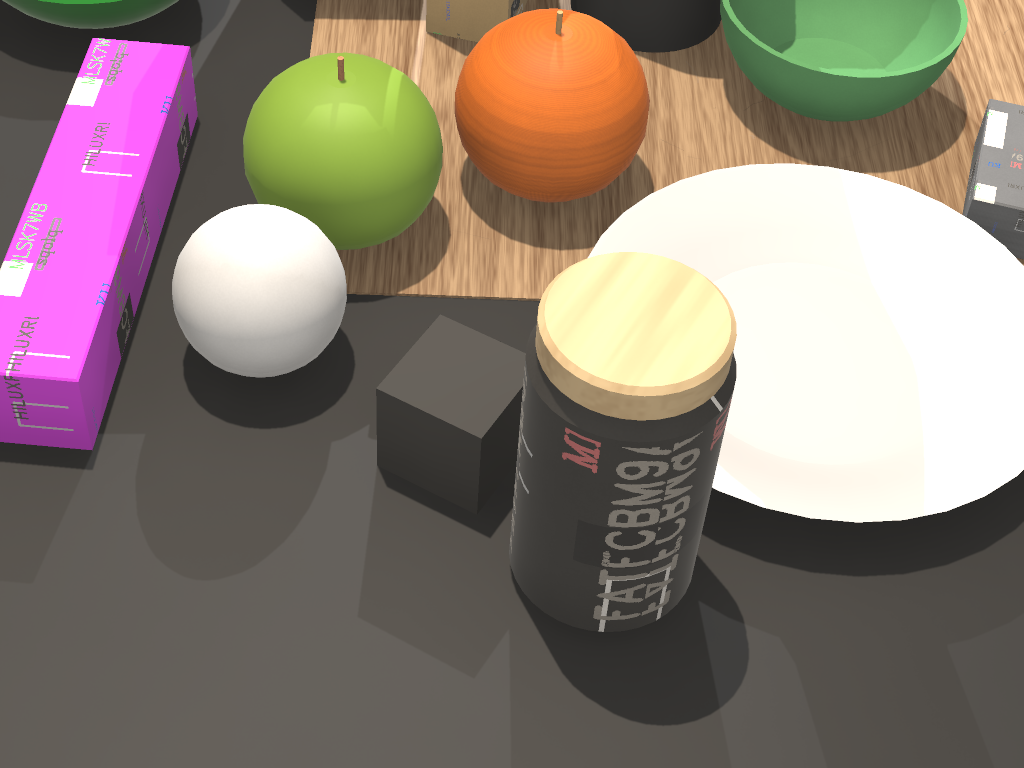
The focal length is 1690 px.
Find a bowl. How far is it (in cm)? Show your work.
Location: (845, 49)
Edges: (736, 61), (951, 61)
Span in pixels = 951 − 736 = 215 px
Actual span ≈ 9.5 cm
Distance from the camera = focal length × actual span ÷ span in pixels = 1690 × 9.5 ÷ 215 = 74.7 cm
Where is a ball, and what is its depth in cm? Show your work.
Location: (259, 290)
Edges: (172, 291), (346, 291)
Span in pixels = 346 − 172 = 174 px
Actual span ≈ 6.5 cm
Distance from the camera = focal length × actual span ÷ span in pixels = 1690 × 6.5 ÷ 174 = 63.1 cm
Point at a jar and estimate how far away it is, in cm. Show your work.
Location: (619, 438)
Edges: (520, 419), (716, 463)
Span in pixels = √((716 − 520)² + (463 − 419)²) = 201 px
Actual span ≈ 6.4 cm
Distance from the camera = focal length × actual span ÷ span in pixels = 1690 × 6.4 ÷ 201 = 53.8 cm
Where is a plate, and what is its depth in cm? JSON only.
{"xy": [850, 338], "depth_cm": 68.8}
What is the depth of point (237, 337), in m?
0.62
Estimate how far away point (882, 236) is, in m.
0.72
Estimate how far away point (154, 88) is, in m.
0.72
